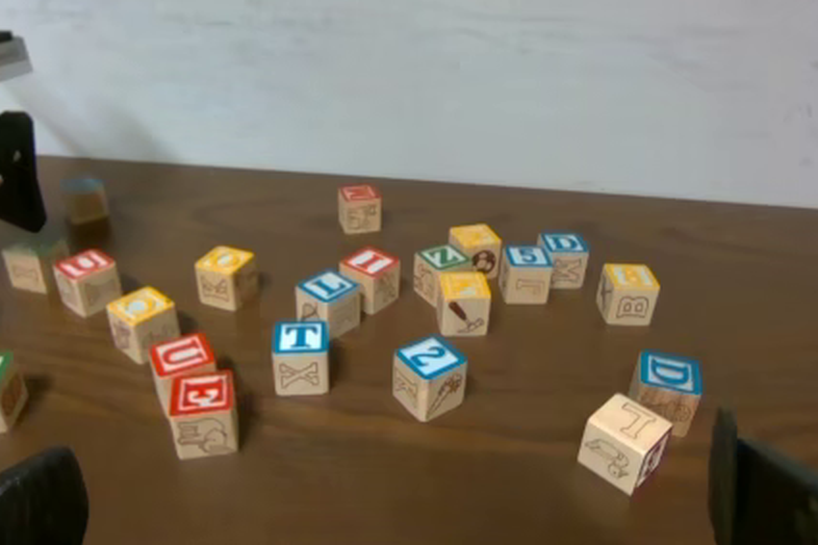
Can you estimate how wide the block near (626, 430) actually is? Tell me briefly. Approximately 0.038 m.
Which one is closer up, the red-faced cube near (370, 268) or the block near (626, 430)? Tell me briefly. Should be the block.
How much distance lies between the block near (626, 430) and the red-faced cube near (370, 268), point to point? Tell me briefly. About 0.189 m apart.
